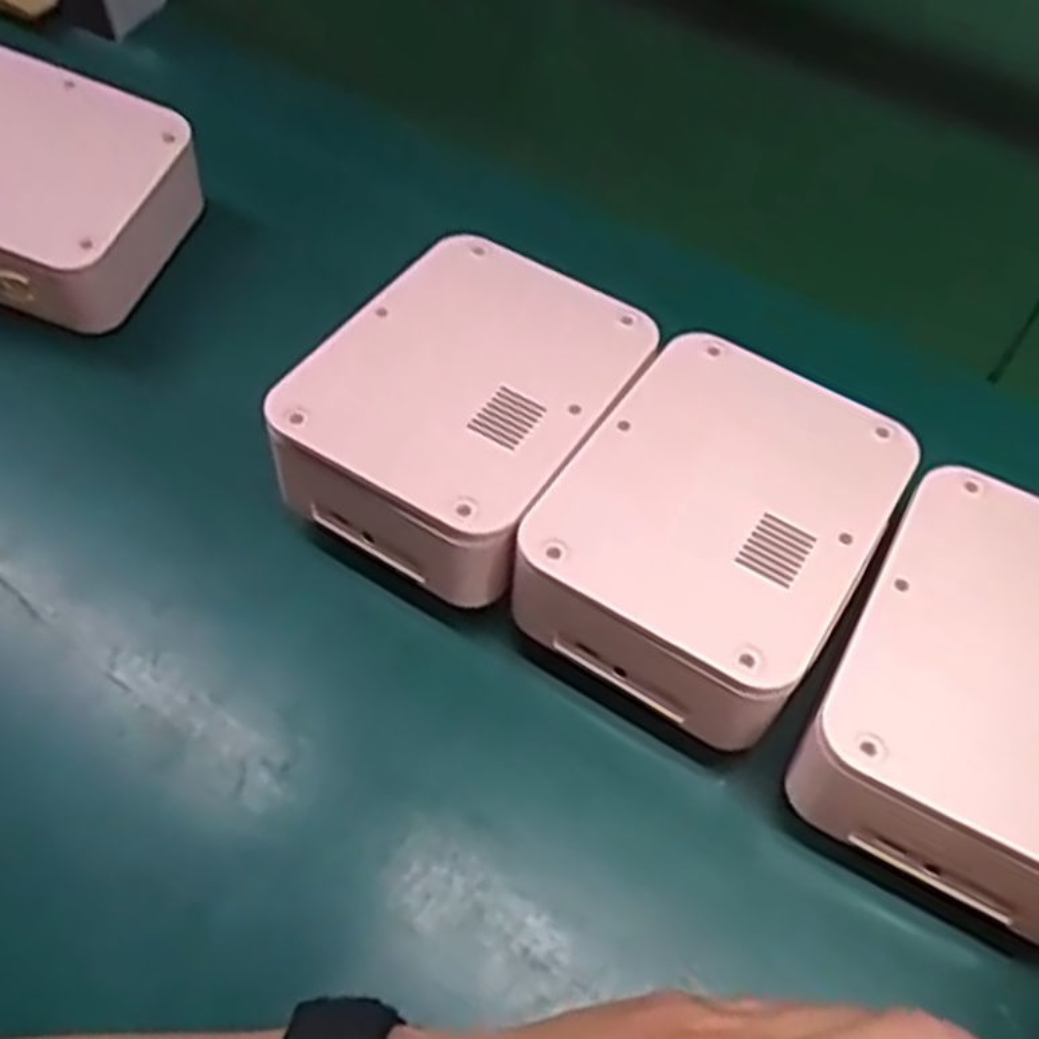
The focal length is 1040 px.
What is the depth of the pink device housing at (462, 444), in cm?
37.9
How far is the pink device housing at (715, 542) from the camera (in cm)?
35.4
